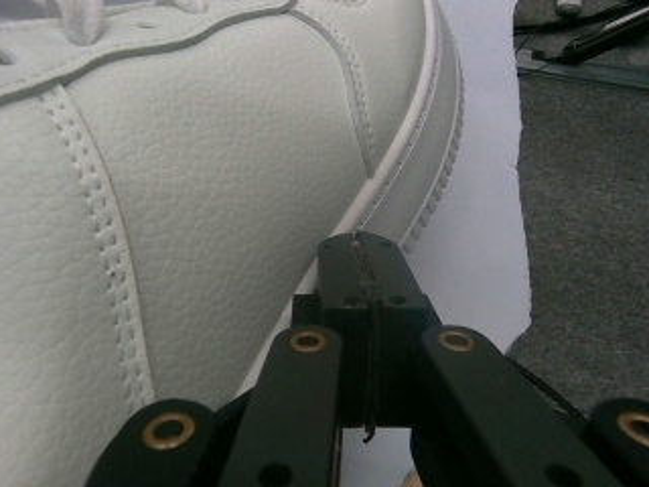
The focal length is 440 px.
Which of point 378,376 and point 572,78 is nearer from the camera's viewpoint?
point 378,376

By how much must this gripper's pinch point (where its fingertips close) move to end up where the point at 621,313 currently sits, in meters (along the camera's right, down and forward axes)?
(0.578, 0.132, 0.762)

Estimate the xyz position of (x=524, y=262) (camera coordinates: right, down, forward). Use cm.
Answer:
(8.5, 0.8, 18.9)

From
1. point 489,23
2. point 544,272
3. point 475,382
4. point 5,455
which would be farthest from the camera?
point 544,272

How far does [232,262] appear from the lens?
102mm

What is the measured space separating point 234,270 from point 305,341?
0.035 m

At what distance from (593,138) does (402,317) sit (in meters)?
1.235

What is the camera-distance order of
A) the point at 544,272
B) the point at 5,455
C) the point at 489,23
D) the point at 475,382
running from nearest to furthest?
the point at 475,382 < the point at 5,455 < the point at 489,23 < the point at 544,272

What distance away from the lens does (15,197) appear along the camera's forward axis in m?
0.081

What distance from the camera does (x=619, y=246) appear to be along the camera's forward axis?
3.110ft

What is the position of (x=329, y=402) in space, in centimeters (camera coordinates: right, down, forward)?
(0.1, 2.1, 5.9)

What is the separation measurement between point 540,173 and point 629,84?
42.0 cm

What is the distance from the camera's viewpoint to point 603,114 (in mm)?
1135

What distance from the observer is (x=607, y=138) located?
3.591ft

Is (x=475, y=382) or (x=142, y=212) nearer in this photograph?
(x=475, y=382)

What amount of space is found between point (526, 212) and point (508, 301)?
89.4 centimetres

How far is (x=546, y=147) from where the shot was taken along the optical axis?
1081 millimetres

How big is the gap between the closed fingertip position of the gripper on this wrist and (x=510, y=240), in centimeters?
11.1

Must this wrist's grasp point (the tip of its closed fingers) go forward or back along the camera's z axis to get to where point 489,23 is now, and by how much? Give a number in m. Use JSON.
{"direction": "forward", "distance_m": 0.159}

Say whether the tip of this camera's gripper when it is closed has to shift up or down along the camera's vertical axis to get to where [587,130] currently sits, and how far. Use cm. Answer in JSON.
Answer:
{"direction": "up", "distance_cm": 28.8}

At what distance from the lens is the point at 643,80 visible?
118.6cm

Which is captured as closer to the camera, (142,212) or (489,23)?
(142,212)

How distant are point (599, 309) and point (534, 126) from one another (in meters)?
0.485

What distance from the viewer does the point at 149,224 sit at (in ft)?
0.299

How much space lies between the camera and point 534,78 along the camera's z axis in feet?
3.946

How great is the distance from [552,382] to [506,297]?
0.750m

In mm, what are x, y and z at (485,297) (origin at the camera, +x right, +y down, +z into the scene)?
(65, 22, 181)
